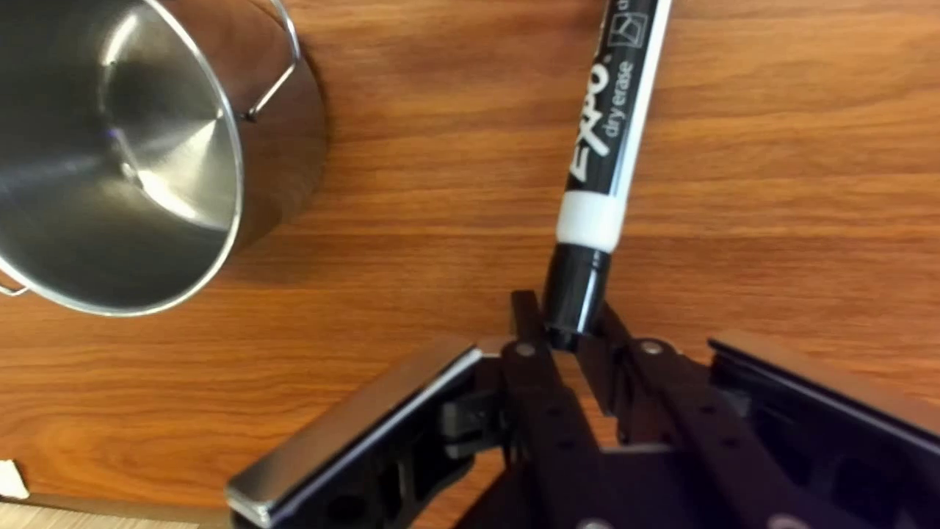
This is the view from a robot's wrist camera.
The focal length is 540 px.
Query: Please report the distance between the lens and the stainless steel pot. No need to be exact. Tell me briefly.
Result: 21 cm or so.
